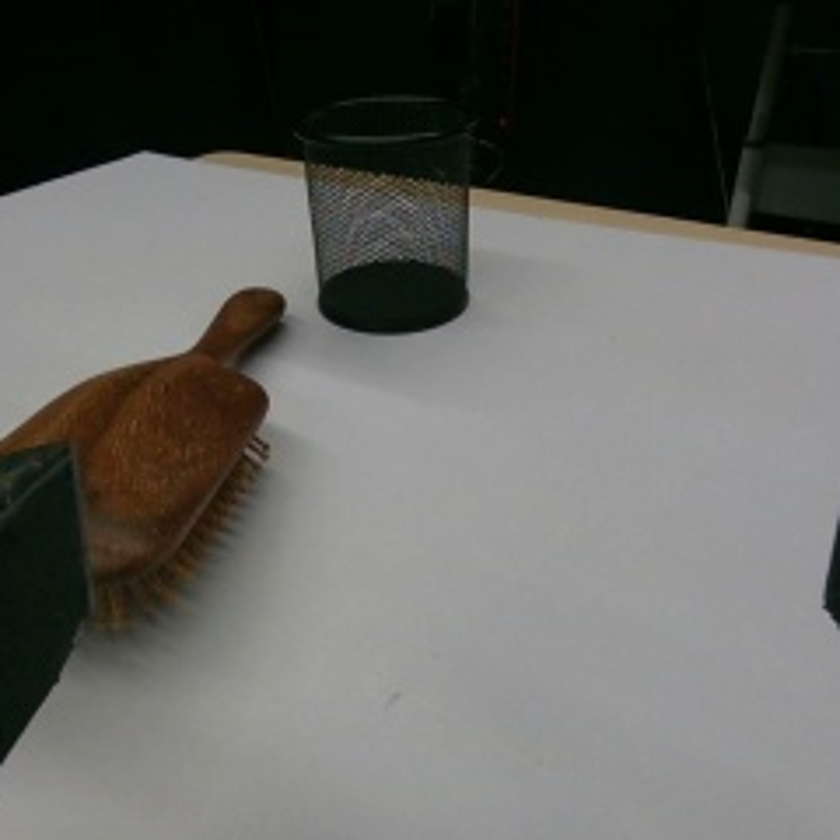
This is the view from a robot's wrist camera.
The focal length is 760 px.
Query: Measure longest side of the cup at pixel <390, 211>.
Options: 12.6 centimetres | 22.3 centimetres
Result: 12.6 centimetres
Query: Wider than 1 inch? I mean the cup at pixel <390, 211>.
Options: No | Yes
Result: Yes
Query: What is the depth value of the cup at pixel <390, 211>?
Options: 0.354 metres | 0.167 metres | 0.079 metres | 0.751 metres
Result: 0.354 metres
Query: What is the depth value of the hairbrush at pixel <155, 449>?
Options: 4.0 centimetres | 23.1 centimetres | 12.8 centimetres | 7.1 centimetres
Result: 23.1 centimetres
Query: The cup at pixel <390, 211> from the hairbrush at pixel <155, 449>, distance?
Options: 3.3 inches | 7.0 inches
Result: 7.0 inches
